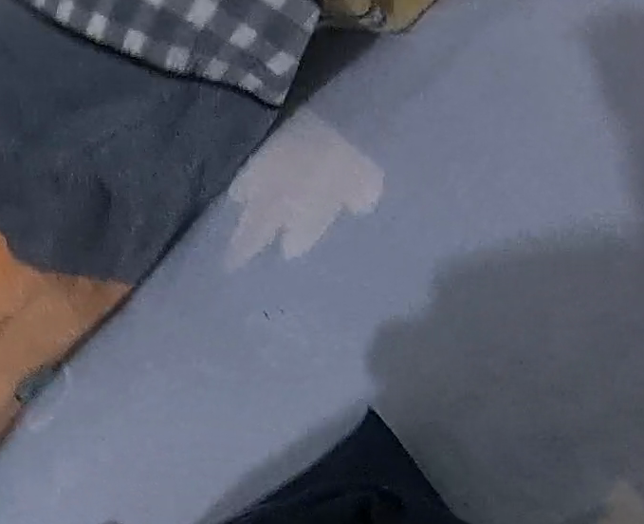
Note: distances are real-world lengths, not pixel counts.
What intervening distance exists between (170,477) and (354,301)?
129mm

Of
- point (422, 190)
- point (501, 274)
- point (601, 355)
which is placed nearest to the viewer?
point (601, 355)

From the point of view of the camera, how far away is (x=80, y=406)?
1.110 ft

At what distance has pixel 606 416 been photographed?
16.6 cm

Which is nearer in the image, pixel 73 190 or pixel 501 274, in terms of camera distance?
pixel 501 274

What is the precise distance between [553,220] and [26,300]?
0.24 metres

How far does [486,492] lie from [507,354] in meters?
0.05

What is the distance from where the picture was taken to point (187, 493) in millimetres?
258

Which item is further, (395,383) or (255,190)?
(255,190)

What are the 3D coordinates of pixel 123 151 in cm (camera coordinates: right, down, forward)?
(-8.2, -5.1, 23.9)

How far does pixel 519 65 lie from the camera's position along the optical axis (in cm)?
23.8

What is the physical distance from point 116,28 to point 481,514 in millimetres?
232

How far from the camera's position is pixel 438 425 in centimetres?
20.0

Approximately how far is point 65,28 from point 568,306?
0.23 m

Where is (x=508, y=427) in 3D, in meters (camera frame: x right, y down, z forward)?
(0.064, 0.051, 0.184)

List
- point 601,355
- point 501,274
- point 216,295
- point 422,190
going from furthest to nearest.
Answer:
1. point 216,295
2. point 422,190
3. point 501,274
4. point 601,355

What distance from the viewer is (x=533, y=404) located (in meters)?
0.18

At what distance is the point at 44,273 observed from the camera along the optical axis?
0.854ft

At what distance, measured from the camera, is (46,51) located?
241 millimetres

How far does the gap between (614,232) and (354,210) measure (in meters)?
0.12

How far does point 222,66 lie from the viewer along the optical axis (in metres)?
0.22

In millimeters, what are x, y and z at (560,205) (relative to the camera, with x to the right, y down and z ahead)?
(88, -26, 204)

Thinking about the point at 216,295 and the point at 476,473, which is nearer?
the point at 476,473
